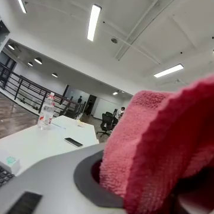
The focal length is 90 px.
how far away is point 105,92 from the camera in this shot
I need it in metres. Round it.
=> 5.37
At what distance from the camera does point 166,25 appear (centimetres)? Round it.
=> 129
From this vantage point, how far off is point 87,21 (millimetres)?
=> 2369
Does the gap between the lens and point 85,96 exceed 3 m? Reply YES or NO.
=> YES
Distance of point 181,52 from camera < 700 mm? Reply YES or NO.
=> NO
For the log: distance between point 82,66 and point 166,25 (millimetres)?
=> 3144
